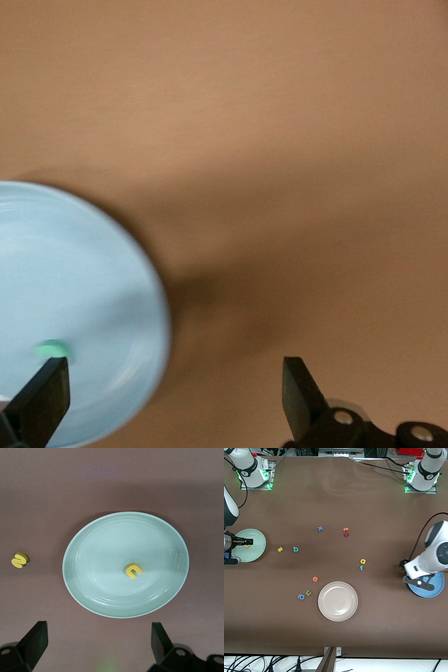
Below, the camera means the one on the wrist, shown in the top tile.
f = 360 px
* **the spot at <111, 23> depth value:** 221 mm
* **range the spot at <245, 270> to the spot at <18, 163>:** 172 mm
* **straight-line distance the spot at <288, 308> to the spot at <444, 401>:** 149 mm
* **lens-to-spot at <239, 69> distance:** 233 mm
* **the spot at <179, 118> z distance from camera:** 235 mm
* **real distance the spot at <179, 118> to the spot at <111, 23>:** 70 mm
* **the spot at <18, 163> depth from viewpoint:** 233 mm
* **the spot at <288, 308> camera distance:** 266 mm
